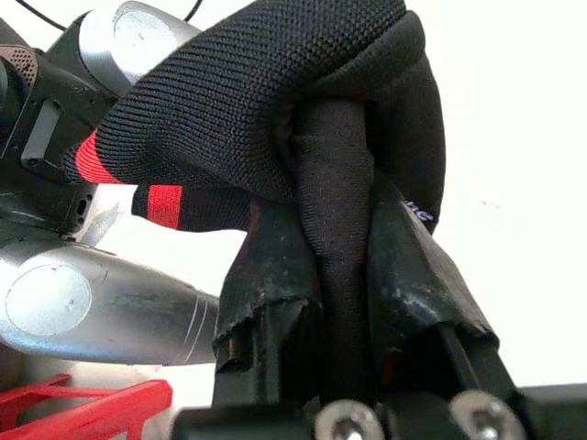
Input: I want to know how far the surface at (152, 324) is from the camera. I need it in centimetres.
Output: 30.6 cm.
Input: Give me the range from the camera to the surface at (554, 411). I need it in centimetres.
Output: 6.3 cm.
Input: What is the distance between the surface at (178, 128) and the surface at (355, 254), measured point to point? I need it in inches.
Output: 1.5 in.
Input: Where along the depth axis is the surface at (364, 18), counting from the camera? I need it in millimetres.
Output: 62 mm.
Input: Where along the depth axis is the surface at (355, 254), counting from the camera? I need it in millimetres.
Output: 63 mm.
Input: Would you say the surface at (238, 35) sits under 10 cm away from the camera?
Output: Yes.
